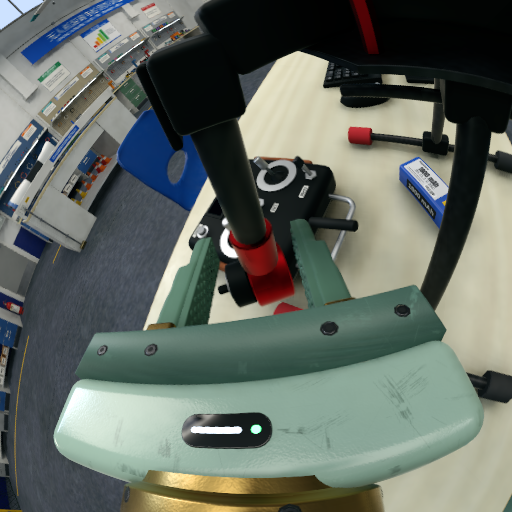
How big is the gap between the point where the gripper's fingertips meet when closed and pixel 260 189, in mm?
176

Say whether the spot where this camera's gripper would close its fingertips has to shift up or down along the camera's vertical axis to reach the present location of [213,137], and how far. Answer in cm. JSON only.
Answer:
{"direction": "up", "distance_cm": 3.7}

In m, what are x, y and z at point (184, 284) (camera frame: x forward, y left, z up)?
(0.111, 0.034, -0.013)

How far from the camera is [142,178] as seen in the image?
0.783 meters

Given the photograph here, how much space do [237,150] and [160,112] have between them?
3.6 centimetres

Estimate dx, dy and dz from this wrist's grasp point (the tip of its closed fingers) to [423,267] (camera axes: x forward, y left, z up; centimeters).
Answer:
(7.0, -18.4, -2.1)

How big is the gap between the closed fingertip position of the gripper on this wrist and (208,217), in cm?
19.5

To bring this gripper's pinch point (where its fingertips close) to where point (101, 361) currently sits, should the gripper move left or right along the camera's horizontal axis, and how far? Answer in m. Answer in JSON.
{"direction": "left", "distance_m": 0.047}

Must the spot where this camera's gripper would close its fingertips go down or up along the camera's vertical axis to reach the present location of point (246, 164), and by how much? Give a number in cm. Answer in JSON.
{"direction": "up", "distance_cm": 3.3}

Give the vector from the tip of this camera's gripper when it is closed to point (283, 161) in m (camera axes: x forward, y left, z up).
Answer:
(0.159, -0.039, 0.119)

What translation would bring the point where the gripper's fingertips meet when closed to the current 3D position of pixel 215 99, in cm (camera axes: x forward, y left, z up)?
(-8.3, 1.2, 4.4)

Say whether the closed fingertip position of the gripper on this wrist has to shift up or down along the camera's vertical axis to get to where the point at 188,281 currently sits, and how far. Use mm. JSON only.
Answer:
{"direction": "down", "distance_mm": 21}

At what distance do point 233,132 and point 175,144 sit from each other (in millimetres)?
24

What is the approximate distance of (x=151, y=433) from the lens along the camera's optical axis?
40 millimetres

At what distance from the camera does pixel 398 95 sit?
9.4 cm

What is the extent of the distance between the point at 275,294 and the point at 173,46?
0.165m

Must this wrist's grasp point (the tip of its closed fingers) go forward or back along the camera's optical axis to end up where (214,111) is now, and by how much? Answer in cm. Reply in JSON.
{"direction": "back", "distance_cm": 7.9}

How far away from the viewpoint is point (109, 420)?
4.3 centimetres

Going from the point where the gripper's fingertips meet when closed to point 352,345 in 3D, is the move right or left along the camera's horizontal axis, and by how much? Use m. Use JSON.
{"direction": "right", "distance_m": 0.024}

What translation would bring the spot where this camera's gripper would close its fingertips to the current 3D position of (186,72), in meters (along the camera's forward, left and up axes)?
(-0.093, 0.020, 0.049)
